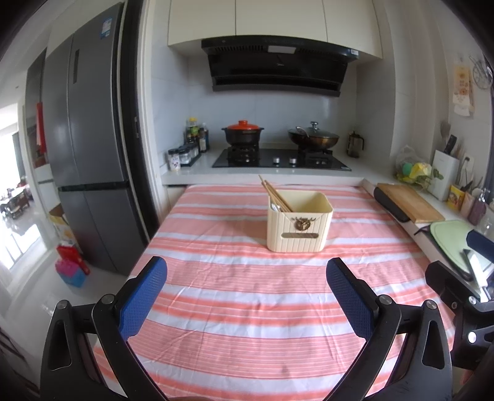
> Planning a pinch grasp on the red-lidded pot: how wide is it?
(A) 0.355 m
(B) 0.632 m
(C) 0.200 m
C
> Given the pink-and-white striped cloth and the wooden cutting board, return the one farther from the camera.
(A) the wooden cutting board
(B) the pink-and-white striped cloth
A
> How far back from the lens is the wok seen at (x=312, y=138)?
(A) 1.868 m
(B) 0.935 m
B
